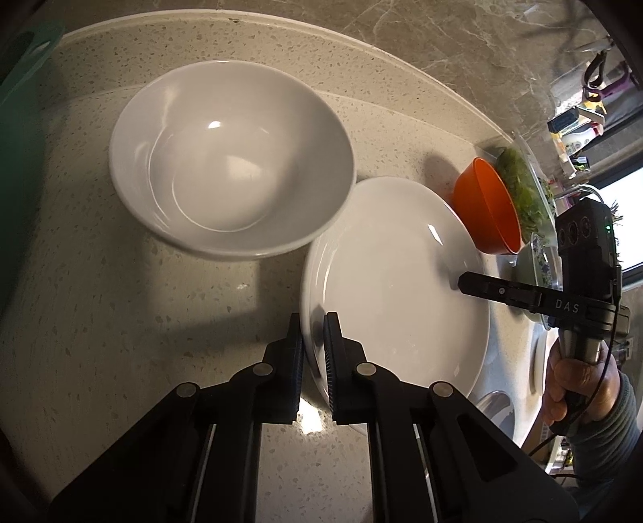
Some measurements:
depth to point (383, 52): 176 mm
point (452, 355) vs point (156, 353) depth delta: 65 mm
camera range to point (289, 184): 143 mm
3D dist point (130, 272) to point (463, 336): 241 mm
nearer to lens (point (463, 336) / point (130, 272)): point (130, 272)
